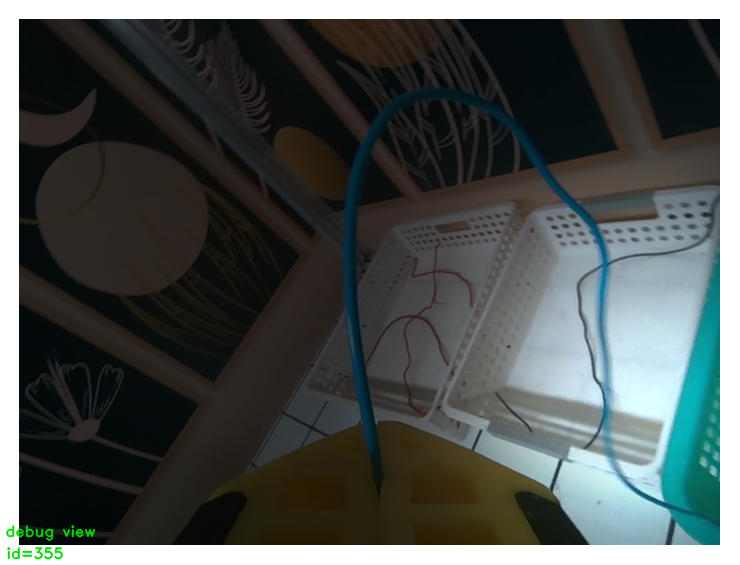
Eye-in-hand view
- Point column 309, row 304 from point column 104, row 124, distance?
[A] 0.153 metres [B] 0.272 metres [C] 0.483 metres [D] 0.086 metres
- C
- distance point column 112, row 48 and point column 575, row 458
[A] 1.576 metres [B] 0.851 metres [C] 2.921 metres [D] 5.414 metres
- B
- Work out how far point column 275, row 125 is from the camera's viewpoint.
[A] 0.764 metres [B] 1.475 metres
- A
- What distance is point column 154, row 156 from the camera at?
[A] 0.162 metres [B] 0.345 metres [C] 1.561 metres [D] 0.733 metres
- D
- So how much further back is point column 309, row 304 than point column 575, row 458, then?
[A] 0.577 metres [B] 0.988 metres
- A
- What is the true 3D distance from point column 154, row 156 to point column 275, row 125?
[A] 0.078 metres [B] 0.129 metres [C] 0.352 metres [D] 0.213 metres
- D
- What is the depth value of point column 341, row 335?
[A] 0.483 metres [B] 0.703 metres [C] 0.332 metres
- B
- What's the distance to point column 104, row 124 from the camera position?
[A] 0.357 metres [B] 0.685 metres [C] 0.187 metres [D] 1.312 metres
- B
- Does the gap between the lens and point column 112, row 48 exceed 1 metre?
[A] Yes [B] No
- B
